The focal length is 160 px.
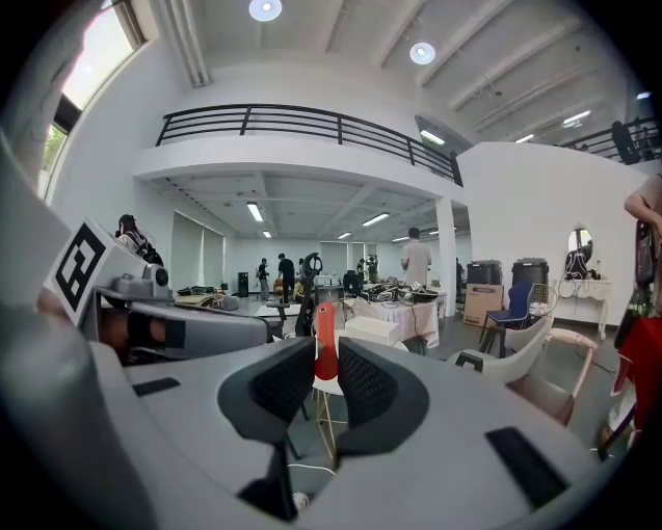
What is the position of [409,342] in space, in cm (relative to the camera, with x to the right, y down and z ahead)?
(83.5, 81.9, 146.6)

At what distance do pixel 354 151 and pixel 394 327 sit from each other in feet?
7.96

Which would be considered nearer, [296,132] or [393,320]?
[393,320]

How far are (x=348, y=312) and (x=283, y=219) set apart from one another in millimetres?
3766

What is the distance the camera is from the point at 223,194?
2873 millimetres

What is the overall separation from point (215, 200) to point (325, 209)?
2816 mm

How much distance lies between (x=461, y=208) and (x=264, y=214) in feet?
16.81

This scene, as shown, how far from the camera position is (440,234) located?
276.5 cm

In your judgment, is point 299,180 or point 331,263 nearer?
point 299,180

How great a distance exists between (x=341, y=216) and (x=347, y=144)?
86.71 inches

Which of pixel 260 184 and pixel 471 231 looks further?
pixel 471 231

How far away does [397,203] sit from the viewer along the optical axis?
373.1cm

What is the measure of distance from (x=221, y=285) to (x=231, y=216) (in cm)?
259.7

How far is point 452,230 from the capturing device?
2.63 m

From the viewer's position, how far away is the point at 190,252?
3.44 meters

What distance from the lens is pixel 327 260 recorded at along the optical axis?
5.59 metres

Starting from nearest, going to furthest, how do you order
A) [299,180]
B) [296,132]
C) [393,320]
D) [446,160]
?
[393,320] → [296,132] → [299,180] → [446,160]

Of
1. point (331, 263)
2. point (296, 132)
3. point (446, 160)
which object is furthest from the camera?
point (331, 263)

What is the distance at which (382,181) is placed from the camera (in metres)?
2.24

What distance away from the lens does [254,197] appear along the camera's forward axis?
9.494 ft

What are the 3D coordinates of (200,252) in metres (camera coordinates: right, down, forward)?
(-3.960, -0.389, 3.923)

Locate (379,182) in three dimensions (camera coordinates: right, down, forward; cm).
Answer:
(78.0, -131.4, 227.1)

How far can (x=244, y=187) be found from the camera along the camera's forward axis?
2702mm
